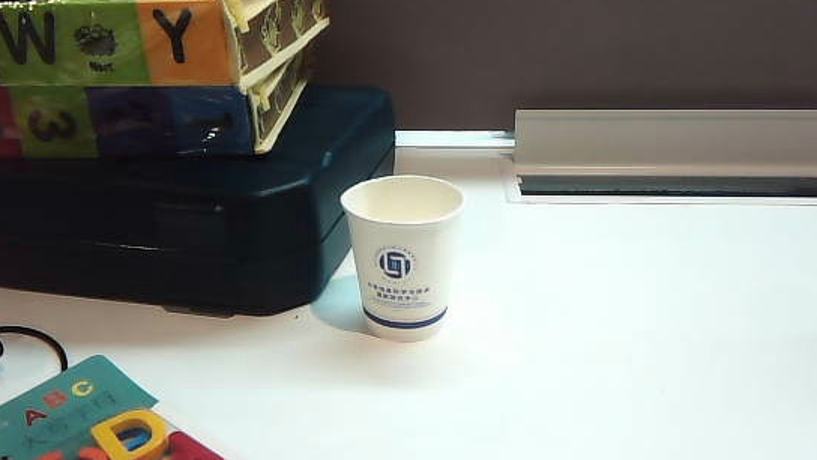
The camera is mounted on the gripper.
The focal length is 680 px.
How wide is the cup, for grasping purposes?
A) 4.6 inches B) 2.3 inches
B)
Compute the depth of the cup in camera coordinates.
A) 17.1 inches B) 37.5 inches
A)
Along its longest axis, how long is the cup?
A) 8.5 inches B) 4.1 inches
B)
